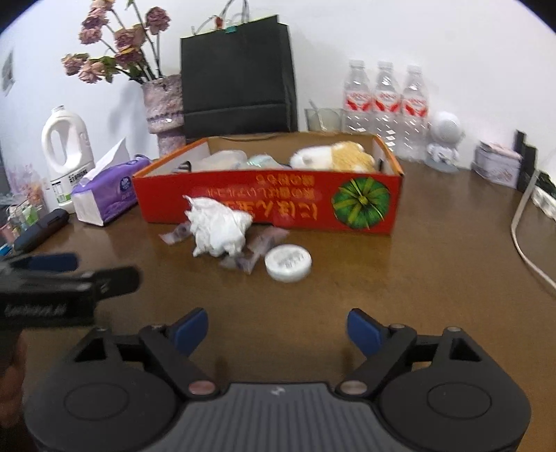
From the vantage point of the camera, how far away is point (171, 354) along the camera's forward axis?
0.227 ft

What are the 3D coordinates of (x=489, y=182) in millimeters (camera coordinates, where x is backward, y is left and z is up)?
(-414, -464, 151)

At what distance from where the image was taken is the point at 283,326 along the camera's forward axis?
0.18m

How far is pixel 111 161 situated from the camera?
345 millimetres

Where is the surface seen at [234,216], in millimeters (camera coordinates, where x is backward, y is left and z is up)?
(-256, 44, 35)

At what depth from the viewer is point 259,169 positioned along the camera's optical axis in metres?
0.25

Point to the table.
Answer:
(417,278)

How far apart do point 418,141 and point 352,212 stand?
382 millimetres

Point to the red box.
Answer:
(361,205)

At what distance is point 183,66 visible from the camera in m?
0.45

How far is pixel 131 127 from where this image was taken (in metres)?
0.72

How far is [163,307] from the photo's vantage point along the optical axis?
20.1 centimetres

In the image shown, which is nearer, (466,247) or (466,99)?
(466,247)

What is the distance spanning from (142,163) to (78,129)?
216 mm

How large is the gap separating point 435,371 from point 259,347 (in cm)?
12.8

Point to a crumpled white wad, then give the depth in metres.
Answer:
[220, 226], 0.246 metres

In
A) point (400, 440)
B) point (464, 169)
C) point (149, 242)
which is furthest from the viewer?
point (464, 169)

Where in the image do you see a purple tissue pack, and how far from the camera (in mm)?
(104, 195), 331 mm

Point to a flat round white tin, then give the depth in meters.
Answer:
[287,261], 0.225 meters

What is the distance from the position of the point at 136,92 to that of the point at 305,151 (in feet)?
2.22

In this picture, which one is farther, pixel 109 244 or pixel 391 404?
pixel 109 244

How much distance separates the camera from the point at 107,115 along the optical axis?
71.6cm
